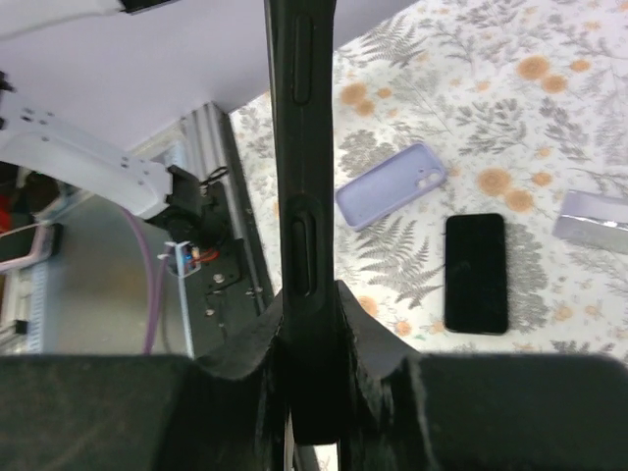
> So is point (371,181) further from the camera than 1.2 metres, would you say?
no
> How far does the camera sit from point (329,339)?
~0.087 metres
> How far away from the viewer does point (28,54) sit?
~0.617 metres
> Is it the case that point (56,318) is closer to the camera than point (365,283)?
no
> 0.06 metres — is point (466,450) closer than that to the camera?
yes
